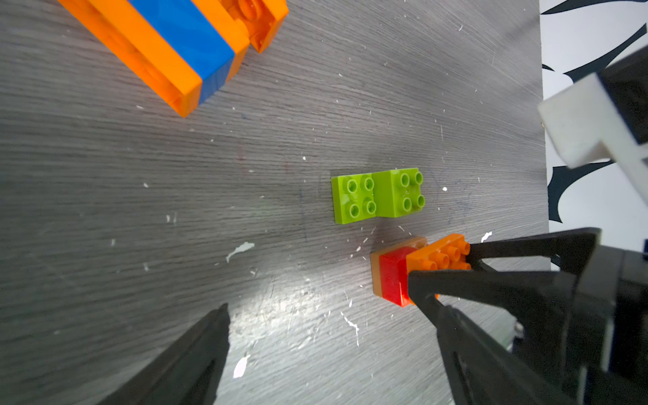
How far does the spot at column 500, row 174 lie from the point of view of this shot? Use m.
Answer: 0.332 meters
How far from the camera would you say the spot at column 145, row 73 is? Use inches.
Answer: 4.0 inches
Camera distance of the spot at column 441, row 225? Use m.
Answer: 0.242 meters
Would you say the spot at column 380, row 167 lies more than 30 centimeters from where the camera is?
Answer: no
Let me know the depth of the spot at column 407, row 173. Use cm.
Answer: 16.8 centimeters
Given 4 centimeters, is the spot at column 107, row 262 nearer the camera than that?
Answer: no
